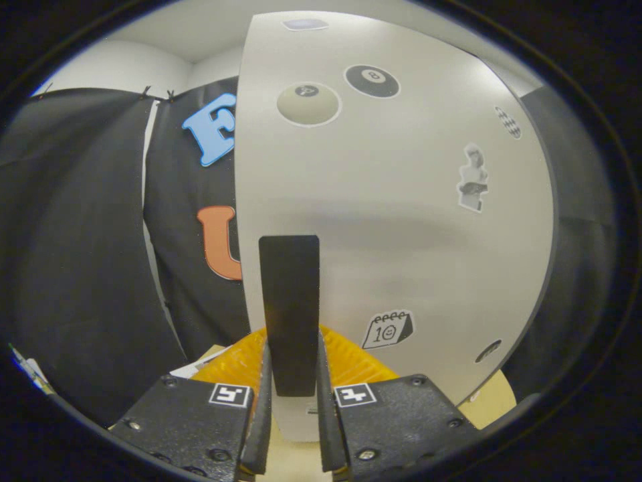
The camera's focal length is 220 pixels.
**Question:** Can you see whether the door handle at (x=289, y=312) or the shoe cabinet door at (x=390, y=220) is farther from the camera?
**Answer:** shoe cabinet door

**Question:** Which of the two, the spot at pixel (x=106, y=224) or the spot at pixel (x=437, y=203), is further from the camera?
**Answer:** spot at pixel (x=106, y=224)

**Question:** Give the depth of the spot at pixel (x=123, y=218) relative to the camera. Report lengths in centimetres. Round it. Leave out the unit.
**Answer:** 60

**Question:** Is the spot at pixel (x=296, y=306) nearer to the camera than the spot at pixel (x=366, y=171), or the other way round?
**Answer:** spot at pixel (x=296, y=306)

